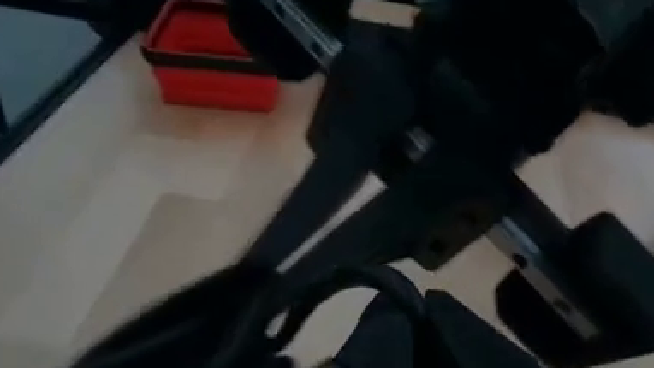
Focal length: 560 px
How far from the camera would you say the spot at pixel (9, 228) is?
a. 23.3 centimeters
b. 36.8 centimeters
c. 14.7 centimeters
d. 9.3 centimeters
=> b
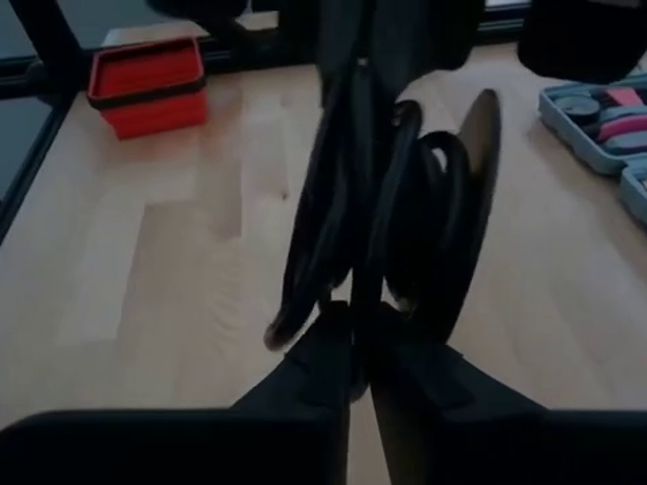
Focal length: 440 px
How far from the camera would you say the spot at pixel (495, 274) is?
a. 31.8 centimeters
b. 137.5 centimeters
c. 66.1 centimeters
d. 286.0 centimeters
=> a
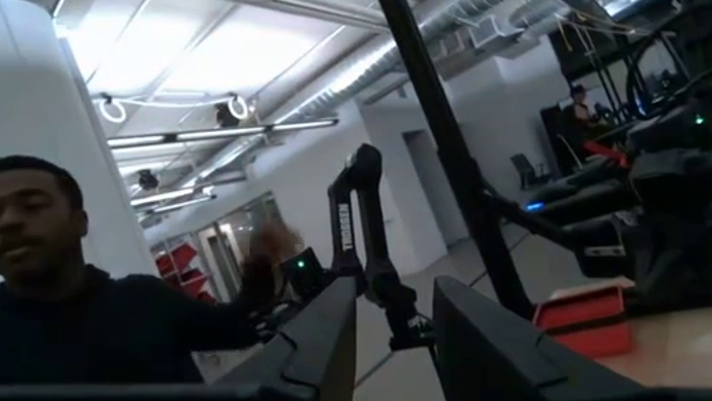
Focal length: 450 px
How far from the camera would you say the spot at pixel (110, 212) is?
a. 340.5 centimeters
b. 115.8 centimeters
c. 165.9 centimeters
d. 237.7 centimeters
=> d
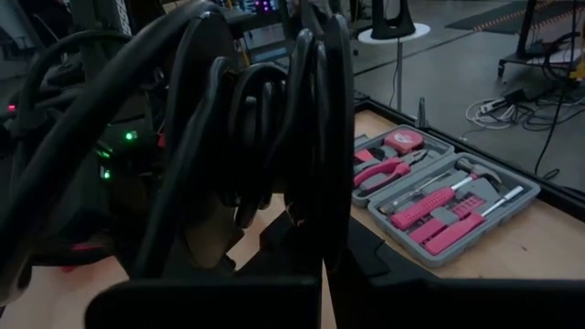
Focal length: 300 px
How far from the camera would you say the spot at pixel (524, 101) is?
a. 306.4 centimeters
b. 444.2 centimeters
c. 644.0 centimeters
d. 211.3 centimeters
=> d
